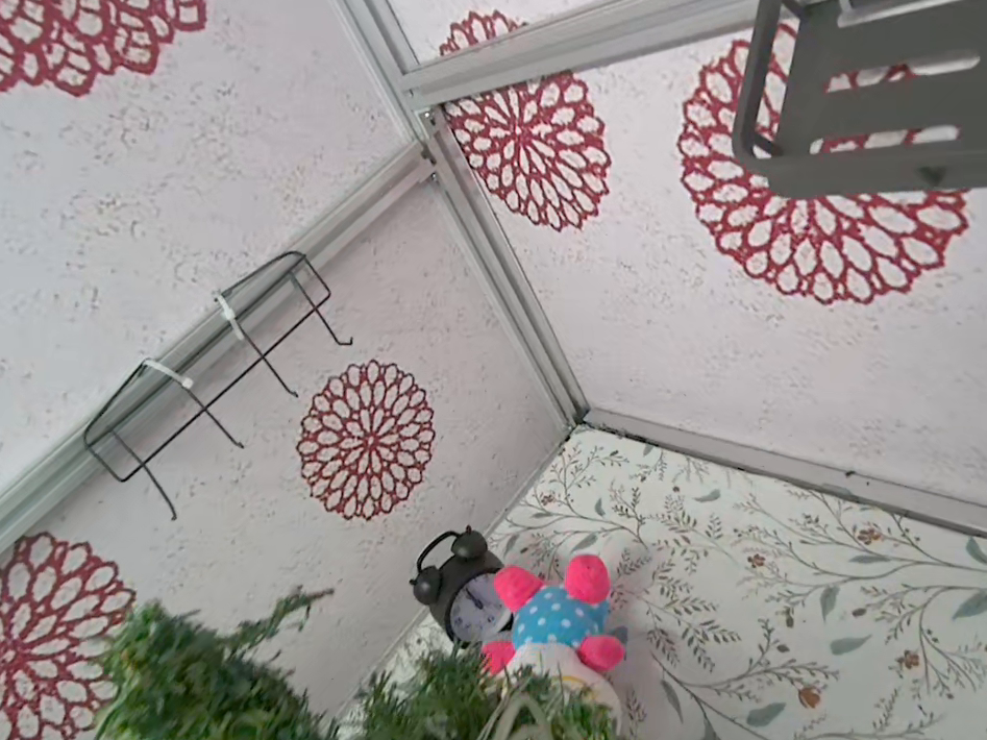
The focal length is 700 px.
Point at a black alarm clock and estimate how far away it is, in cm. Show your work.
Pixel: (458, 586)
Opposite edges: (434, 618), (499, 558)
Size in the image = √((499 - 434)² + (618 - 558)²) = 88 px
Actual size ≈ 8.3 cm
Distance = focal length · actual size / size in the image = 700 · 8.3 / 88 = 66.0 cm
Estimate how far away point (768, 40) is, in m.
0.369
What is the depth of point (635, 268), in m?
0.693
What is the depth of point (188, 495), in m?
0.675
